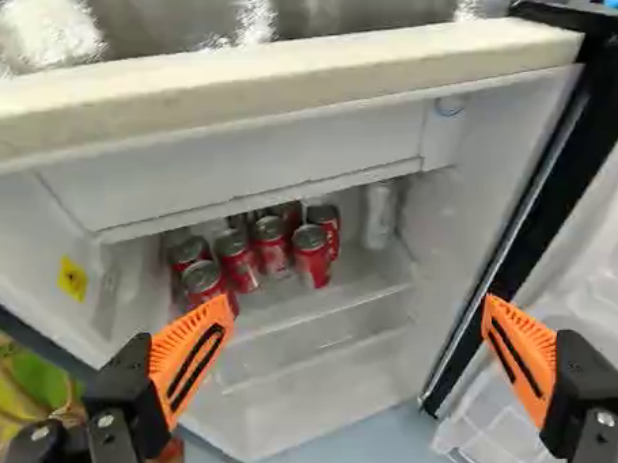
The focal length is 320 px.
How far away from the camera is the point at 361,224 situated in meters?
0.565

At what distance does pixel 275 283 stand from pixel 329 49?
439 millimetres

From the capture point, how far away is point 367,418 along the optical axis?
0.738m

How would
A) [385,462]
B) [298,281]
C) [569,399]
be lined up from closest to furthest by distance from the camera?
[569,399] → [298,281] → [385,462]

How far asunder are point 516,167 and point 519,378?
0.217 metres

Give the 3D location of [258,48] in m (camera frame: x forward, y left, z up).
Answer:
(0.185, 0.027, 0.102)

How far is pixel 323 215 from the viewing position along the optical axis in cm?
52.6

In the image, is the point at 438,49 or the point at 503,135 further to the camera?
the point at 503,135

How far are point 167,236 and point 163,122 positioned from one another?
0.394 meters

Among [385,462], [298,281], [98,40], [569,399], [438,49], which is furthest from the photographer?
[385,462]

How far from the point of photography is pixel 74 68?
0.585 ft

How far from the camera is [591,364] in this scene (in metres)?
0.103

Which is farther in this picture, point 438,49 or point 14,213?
point 14,213

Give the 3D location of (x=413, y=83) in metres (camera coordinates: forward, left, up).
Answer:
(0.188, -0.063, 0.089)

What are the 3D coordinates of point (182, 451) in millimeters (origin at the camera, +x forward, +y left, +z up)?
(737, 270, -477)

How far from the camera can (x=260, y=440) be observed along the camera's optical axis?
28.76 inches

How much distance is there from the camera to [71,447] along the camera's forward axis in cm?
11.2

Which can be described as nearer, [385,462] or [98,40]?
[98,40]

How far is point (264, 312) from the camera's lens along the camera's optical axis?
1.718 feet

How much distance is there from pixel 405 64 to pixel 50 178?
0.264 metres

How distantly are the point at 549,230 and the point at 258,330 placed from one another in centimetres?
40.0

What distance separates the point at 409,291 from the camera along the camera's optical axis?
0.623m

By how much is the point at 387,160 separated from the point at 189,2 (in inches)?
8.69
